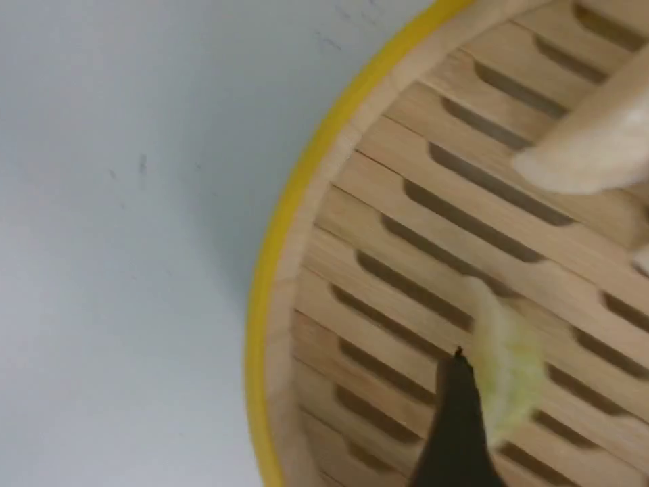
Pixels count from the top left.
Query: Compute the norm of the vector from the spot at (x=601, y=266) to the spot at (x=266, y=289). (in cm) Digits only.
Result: 10.4
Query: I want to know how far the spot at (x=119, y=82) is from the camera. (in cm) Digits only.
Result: 26.4
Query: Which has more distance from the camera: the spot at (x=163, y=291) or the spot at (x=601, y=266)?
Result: spot at (x=163, y=291)
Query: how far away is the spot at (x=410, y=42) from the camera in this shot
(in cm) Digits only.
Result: 16.0
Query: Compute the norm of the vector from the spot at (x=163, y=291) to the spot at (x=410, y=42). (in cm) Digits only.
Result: 15.3
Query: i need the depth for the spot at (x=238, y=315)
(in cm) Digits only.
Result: 25.3
